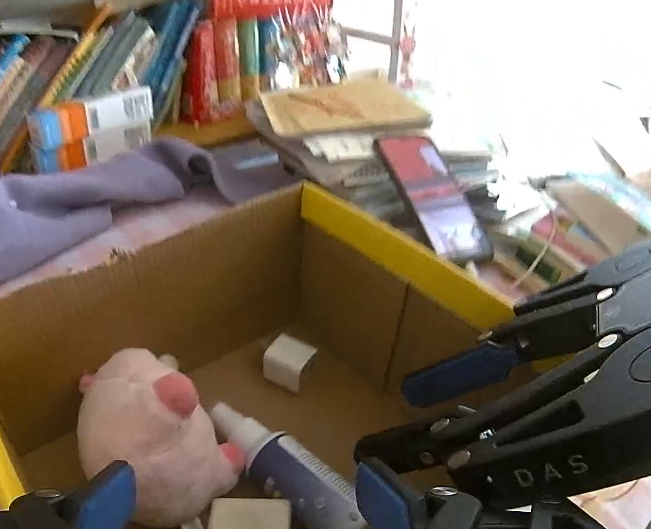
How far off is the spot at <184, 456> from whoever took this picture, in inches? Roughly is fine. about 8 in
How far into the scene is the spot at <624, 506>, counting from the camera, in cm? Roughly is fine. about 27 cm
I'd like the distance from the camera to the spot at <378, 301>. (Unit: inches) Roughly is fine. about 12 in
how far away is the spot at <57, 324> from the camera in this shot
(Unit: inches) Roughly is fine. about 9 in
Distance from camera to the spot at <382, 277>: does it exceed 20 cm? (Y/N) Y
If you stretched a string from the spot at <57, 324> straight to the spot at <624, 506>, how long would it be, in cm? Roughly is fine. about 39 cm
